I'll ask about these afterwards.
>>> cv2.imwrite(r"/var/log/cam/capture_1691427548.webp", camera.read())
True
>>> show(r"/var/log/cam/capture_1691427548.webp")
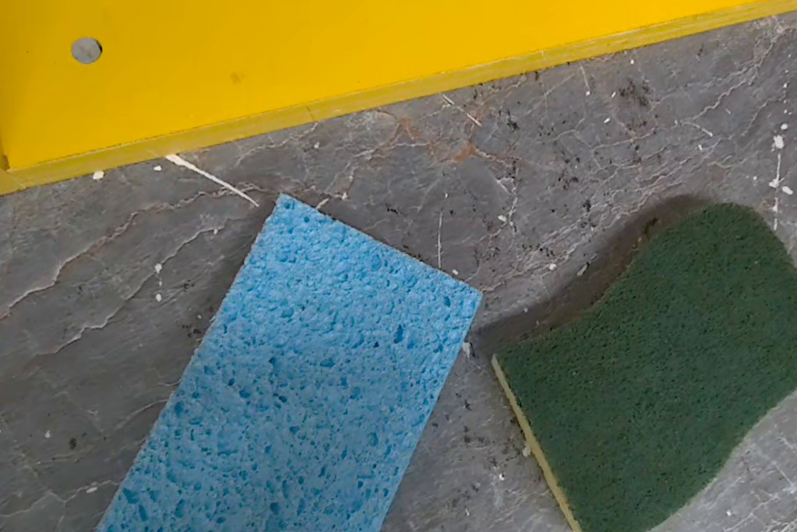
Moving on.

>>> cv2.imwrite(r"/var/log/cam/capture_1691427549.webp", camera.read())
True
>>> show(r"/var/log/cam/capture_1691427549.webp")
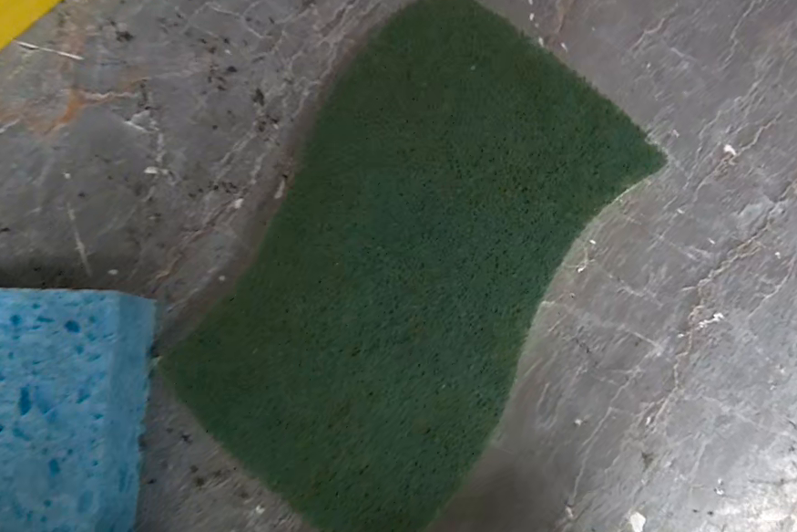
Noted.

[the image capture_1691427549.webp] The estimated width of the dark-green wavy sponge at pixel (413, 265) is 2.5 in.
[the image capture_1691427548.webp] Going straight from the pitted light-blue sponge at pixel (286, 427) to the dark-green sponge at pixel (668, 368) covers 4.9 in.
